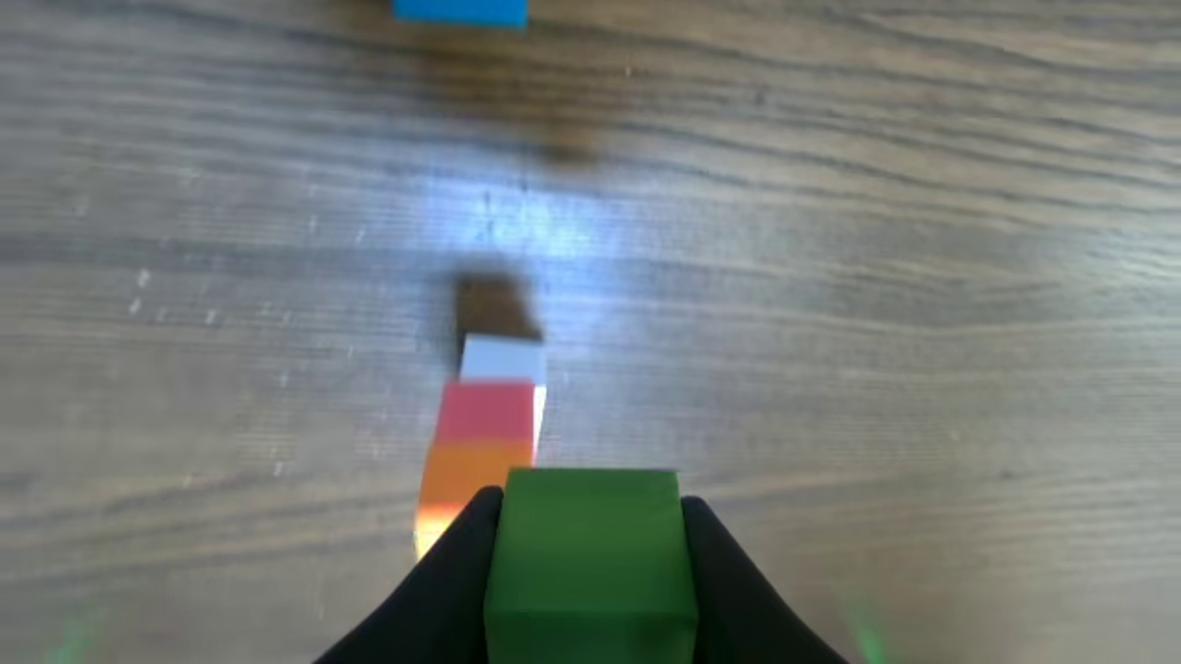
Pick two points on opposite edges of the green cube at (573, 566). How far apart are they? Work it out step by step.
Physical span ~ 2.5 cm
Edge pixels: (493, 566), (689, 566)
Span in pixels = 689 - 493 = 196 px
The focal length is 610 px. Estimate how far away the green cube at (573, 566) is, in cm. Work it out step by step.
Distance = focal length * physical span / span in pixels = 610 * 2.5 / 196 = 7.8 cm
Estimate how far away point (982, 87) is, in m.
0.17
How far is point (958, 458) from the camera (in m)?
0.25
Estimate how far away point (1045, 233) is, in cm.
19.5
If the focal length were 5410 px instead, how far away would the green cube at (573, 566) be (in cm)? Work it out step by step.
Distance = focal length * physical span / span in pixels = 5410 * 2.5 / 196 = 69.0 cm
